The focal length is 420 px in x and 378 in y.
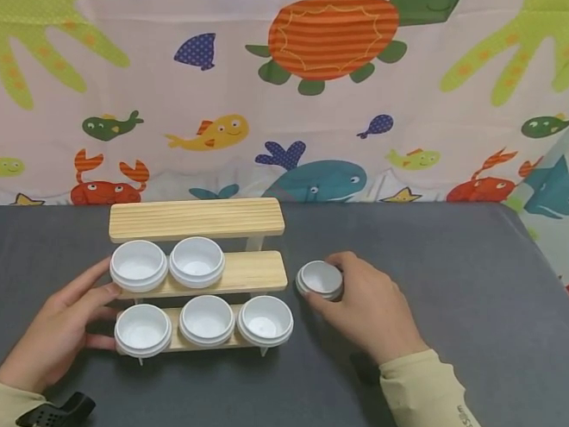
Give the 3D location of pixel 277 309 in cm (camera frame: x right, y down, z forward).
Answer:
(-0.9, 13.0, 51.1)

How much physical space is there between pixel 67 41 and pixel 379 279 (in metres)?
0.459

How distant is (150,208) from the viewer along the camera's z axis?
46.7 cm

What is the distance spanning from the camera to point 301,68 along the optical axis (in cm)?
53.1

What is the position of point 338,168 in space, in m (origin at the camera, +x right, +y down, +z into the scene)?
(0.081, -0.077, 0.684)

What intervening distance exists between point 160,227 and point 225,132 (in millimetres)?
204

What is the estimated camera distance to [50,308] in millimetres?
407

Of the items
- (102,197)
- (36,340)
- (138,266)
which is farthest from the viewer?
(102,197)

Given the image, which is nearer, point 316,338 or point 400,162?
point 316,338

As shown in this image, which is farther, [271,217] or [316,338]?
[316,338]

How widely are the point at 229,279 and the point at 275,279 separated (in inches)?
2.09

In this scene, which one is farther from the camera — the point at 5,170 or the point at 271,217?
the point at 5,170

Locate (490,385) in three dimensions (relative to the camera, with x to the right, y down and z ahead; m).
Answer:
(0.244, 0.233, 0.548)

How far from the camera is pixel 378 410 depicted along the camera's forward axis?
0.494 m

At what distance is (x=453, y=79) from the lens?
22.96 inches

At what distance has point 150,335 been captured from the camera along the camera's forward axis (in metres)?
0.458

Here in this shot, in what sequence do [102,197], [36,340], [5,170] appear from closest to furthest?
[36,340], [5,170], [102,197]

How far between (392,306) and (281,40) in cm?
35.4

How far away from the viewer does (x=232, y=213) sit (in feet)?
1.585

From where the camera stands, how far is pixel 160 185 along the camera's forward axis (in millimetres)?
644

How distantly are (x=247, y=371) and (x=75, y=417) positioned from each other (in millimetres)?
204

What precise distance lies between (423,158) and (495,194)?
0.596 feet

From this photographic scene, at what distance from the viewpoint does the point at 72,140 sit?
0.556 metres
